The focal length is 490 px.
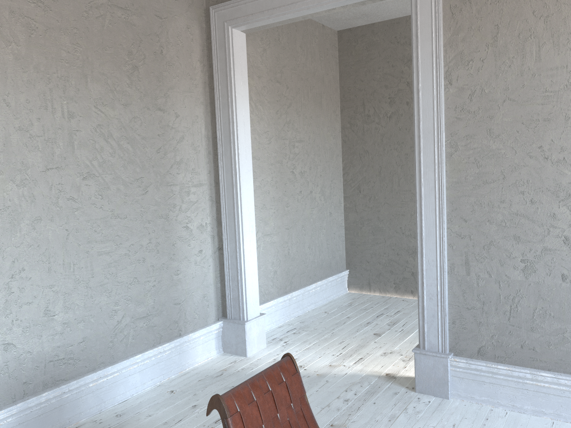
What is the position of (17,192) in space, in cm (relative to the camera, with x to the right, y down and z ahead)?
(-170, -13, 290)

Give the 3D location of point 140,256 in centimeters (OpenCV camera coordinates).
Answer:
(-123, 32, 365)

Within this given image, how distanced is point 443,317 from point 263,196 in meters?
2.26

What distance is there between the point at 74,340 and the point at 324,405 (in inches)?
66.7

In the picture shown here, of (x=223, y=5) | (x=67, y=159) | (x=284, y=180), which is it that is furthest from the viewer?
(x=284, y=180)

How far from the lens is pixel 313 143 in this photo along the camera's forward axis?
5684 mm

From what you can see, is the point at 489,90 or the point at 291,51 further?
the point at 291,51

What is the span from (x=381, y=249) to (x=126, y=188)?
11.3 ft

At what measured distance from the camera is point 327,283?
5.93m

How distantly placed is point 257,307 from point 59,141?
212cm

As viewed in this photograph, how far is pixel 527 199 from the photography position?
298cm

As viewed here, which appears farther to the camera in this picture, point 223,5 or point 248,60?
point 248,60

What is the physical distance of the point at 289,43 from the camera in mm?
5255

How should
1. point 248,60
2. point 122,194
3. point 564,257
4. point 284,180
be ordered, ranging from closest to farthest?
point 564,257, point 122,194, point 248,60, point 284,180

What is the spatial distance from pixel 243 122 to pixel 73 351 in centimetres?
218

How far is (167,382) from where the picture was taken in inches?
149

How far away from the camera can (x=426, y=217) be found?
10.8ft

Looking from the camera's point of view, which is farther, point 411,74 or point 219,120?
point 411,74

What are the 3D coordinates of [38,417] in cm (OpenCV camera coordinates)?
(-163, 123, 300)

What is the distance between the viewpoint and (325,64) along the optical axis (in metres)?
5.91

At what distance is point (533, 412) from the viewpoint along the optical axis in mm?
3057

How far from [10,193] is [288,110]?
2999 millimetres

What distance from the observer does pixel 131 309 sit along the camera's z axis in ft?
11.8
